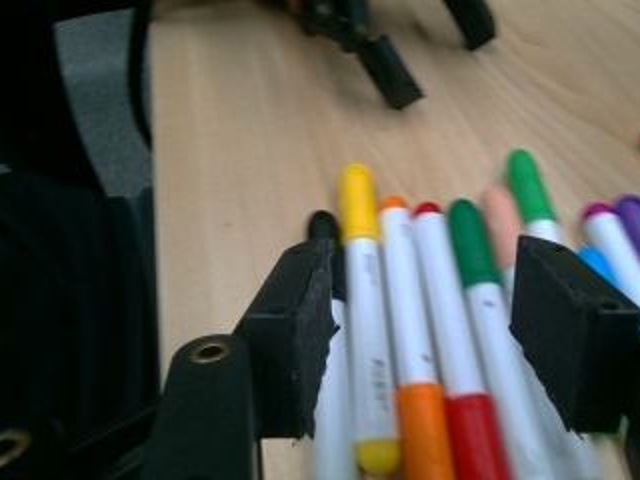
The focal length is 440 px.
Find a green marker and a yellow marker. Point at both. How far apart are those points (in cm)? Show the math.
Green marker: at (479, 261), depth: about 18.3 cm
Yellow marker: at (365, 291), depth: about 17.6 cm
Difference across the image: about 4.9 cm
Depth difference = 18.3 - 17.6 = 0.7 cm
Total distance = sqrt(difference across the image^2 + depth difference^2) = sqrt(4.9^2 + 0.7^2) = 4.9 cm
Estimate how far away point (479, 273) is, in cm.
17.9
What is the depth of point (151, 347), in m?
0.219
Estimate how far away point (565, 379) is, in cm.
7.5
